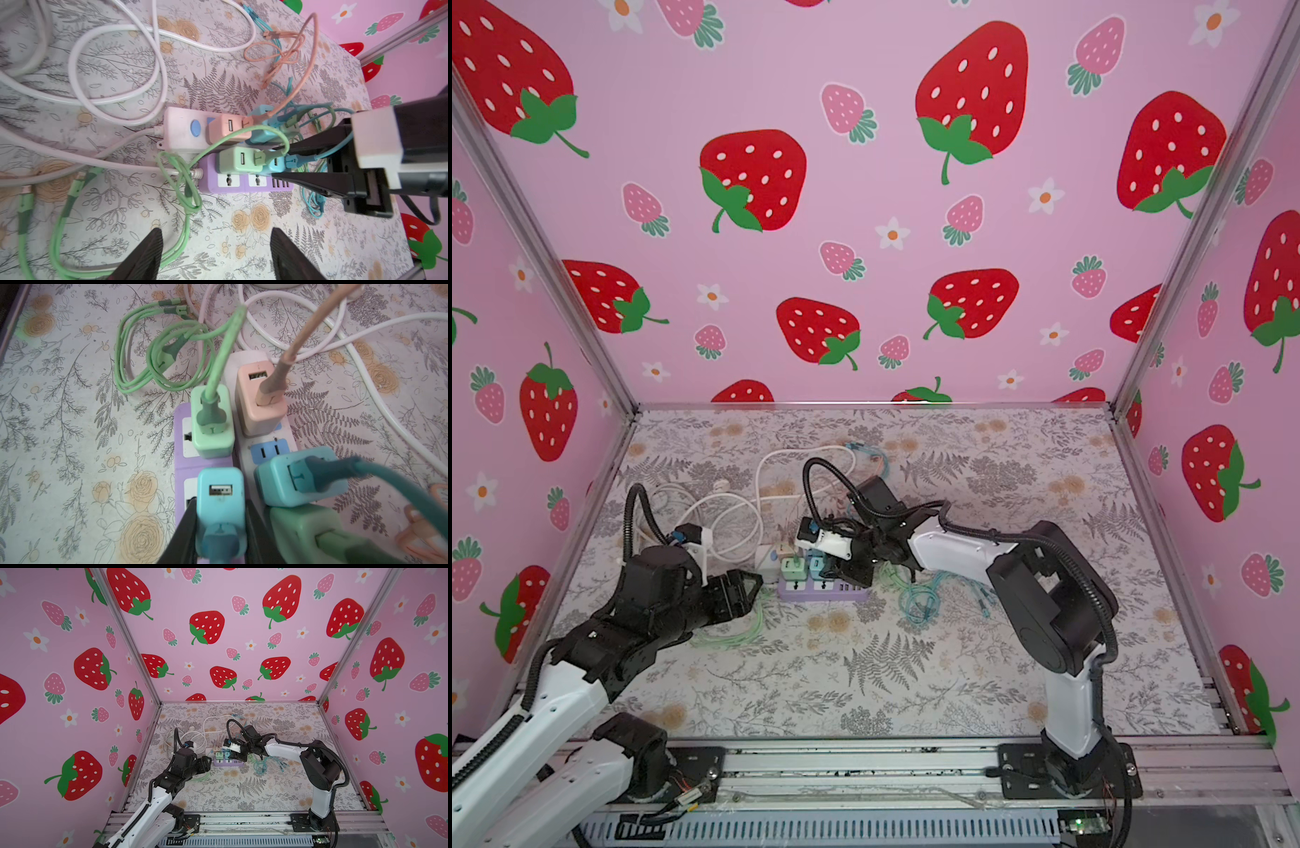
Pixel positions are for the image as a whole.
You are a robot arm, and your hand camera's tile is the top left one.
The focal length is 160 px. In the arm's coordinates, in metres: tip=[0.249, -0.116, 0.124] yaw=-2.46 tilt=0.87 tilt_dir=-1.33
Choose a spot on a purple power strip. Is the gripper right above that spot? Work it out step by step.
Purple power strip: pixel (208, 171)
Spot straight below the gripper: (172, 217)
Error right in the image ≈ 0.033 m
Error up in the image ≈ 0.052 m
Image right, in the arm's axes = (cos(yaw), sin(yaw)) = (cos(-2.46), sin(-2.46)) = (-0.777, -0.630)
Image up, in the arm's axes = (-sin(yaw), cos(yaw)) = (0.630, -0.777)
Move = error right × image right + error up × image up = 0.033 × (-0.777, -0.630) + 0.052 × (0.630, -0.777) = (0.007, -0.061) m
Target = tip + move = (0.249, -0.116) + (0.007, -0.061) = (0.256, -0.177) m
Distance to move = √(0.007² + (-0.061)²) = 0.061 m
Lined up (within 0.02 m)? 0.061 ≥ 0.02, so no
